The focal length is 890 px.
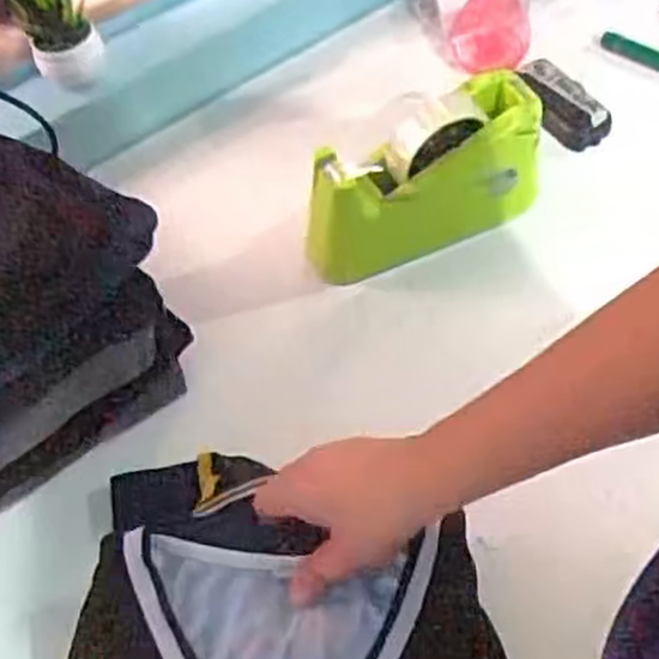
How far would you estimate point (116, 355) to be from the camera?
0.640m

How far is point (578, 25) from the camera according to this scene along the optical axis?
874mm

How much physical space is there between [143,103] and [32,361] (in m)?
0.317

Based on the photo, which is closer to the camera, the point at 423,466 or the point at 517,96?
the point at 423,466

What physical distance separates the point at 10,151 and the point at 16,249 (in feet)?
0.214

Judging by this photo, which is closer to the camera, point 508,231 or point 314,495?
point 314,495

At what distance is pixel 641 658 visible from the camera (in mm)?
348

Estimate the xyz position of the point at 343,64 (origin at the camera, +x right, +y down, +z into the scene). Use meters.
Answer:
(0.014, -0.254, 0.882)

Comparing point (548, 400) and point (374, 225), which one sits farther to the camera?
point (374, 225)

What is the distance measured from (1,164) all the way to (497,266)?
38.6cm

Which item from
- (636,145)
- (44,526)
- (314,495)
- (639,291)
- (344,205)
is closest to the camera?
(639,291)

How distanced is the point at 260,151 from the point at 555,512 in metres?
0.417

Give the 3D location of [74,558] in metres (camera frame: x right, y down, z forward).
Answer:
(-0.179, 0.162, 0.617)

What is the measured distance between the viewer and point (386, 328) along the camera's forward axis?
71.8cm

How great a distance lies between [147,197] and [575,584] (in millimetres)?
492

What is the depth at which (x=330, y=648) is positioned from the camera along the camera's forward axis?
494 millimetres

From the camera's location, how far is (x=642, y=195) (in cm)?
78.7

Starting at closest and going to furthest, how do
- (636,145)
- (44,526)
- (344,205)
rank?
1. (44,526)
2. (344,205)
3. (636,145)

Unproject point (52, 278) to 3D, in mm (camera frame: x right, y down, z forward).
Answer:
(-186, -33, 608)

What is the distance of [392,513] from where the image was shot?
0.468 meters

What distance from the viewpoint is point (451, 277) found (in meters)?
0.739

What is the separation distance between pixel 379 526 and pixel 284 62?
1.813 ft

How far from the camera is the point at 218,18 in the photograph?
86.5 cm
